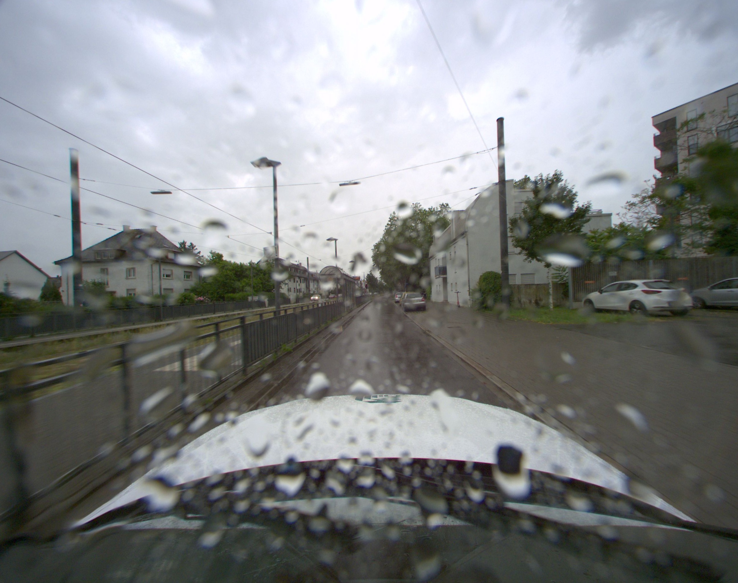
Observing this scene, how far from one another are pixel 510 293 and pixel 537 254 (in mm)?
4155

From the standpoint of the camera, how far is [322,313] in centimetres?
1083

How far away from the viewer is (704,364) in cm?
479

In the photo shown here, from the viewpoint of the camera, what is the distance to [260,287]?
45225mm

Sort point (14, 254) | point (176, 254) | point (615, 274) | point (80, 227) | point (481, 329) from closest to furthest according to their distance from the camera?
point (481, 329), point (615, 274), point (80, 227), point (176, 254), point (14, 254)

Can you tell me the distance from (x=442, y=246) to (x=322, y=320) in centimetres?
2149

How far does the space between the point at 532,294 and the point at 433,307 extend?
27.2 feet

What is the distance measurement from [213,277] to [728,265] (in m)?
51.3

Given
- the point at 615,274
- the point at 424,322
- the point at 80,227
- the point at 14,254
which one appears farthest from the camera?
the point at 14,254

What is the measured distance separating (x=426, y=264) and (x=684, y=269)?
105 ft

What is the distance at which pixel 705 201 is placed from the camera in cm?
1698

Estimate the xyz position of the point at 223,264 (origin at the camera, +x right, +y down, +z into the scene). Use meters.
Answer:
(-23.87, -3.91, 43.87)

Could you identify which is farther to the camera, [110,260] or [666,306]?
[110,260]

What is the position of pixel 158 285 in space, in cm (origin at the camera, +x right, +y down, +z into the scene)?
(-3063, -66, 3925)

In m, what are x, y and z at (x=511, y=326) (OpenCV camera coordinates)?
(5.23, 1.39, 10.52)

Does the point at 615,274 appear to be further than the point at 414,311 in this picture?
No

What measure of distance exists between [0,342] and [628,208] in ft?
108

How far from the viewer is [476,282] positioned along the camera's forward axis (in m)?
20.5

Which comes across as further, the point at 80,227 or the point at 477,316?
the point at 80,227

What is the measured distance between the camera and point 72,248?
58.1 ft

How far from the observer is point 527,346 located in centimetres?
678

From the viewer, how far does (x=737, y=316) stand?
9970 mm

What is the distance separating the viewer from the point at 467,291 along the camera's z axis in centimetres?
2135
